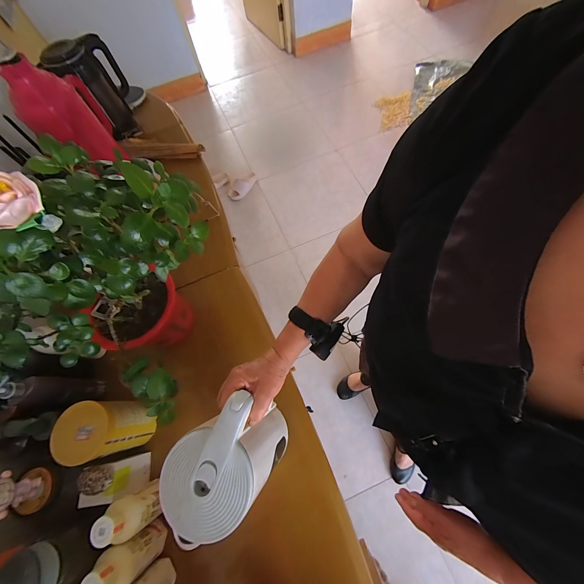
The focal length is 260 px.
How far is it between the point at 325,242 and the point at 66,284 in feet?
4.270

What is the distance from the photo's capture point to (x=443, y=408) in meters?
0.174

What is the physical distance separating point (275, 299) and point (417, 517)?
1062 mm

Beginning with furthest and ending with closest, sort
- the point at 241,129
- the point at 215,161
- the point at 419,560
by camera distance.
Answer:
the point at 241,129
the point at 215,161
the point at 419,560

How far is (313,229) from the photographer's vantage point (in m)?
1.539

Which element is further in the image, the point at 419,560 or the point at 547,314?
the point at 419,560

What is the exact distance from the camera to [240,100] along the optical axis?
1985 mm

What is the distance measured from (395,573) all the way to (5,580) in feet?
3.764

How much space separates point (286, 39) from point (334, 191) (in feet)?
5.163

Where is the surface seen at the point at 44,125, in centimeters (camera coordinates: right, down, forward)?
(-59.0, -39.5, 61.5)

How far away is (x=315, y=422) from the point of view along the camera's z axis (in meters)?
1.143

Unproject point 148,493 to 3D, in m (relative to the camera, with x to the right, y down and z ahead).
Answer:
(-0.265, 0.373, 0.477)

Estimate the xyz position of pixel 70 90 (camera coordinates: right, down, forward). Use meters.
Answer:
(-0.543, -0.495, 0.634)

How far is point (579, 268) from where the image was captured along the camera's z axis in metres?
0.123

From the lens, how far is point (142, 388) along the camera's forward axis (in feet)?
1.342

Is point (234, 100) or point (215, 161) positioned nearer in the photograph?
point (215, 161)

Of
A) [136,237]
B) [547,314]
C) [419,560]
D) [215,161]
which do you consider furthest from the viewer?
[215,161]

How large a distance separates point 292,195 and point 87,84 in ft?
3.407

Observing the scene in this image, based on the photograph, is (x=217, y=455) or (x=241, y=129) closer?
(x=217, y=455)

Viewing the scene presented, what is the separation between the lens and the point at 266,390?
377 millimetres

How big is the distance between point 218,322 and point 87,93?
0.730 metres

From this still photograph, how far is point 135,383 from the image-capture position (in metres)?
0.411

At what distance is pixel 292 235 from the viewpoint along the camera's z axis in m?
1.533
